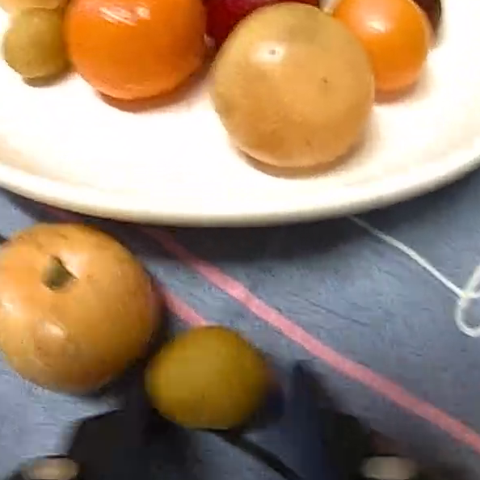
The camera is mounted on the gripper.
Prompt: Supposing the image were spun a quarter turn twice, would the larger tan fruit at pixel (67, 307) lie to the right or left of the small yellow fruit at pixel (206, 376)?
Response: Right.

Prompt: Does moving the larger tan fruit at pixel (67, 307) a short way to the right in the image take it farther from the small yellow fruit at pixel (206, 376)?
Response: No.

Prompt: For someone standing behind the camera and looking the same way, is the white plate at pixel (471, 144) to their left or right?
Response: Right.

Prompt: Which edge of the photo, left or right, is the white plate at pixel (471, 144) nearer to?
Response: Right.

